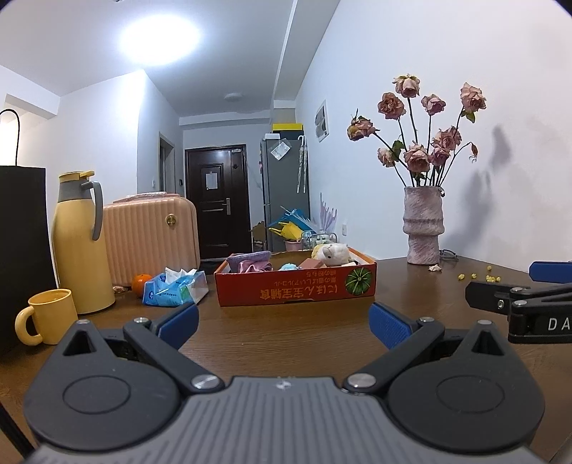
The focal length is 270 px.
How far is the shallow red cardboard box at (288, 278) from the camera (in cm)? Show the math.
True size ≈ 31.9 cm
Edges: (216, 286), (376, 270)
Apparent size = √((376 - 216)² + (286 - 270)²) = 161 px
Depth = focal length × true size / apparent size = 270 × 31.9 / 161 = 53.5 cm
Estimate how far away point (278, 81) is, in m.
3.058
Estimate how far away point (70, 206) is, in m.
0.423
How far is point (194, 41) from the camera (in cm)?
208.0
